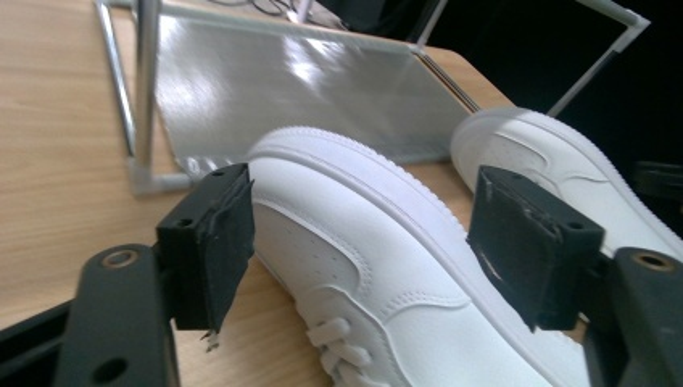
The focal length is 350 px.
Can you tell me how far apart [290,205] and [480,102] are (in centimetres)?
52.0

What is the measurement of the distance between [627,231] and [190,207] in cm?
34.1

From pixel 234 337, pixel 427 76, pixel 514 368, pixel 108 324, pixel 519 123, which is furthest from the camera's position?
pixel 427 76

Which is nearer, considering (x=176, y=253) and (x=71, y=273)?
(x=176, y=253)

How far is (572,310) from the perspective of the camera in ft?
0.238

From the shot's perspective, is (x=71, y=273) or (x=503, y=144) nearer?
(x=71, y=273)

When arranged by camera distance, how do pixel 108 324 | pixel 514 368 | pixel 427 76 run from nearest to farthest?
pixel 108 324, pixel 514 368, pixel 427 76

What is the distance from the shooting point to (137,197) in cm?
22.7

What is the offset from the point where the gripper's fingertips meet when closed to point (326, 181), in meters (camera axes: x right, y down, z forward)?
(-0.012, -0.001, 0.059)

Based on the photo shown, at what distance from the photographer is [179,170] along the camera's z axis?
0.833ft

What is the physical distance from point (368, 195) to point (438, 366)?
8.2cm

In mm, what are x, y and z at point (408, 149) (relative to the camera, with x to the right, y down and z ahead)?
(75, -50, 395)

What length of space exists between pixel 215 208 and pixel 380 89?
1.380ft

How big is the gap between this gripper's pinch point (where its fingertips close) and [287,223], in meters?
0.071

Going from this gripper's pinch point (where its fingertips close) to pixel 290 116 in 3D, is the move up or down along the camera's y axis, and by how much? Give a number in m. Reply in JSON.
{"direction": "up", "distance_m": 0.072}

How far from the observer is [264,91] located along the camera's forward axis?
359mm

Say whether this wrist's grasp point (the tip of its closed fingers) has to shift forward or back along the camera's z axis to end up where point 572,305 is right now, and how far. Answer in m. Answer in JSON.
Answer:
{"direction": "back", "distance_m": 0.035}

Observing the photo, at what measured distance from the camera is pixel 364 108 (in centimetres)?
41.5

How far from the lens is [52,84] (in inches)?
10.18

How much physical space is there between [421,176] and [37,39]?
36.1cm

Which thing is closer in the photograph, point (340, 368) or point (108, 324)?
point (108, 324)

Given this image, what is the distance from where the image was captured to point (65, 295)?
0.580ft

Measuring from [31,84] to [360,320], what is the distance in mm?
285

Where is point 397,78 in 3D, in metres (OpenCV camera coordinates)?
(0.081, -0.170, 0.512)

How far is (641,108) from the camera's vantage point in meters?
0.757

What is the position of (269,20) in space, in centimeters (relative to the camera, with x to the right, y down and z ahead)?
(-9.7, -23.4, 47.0)

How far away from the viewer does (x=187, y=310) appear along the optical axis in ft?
0.243
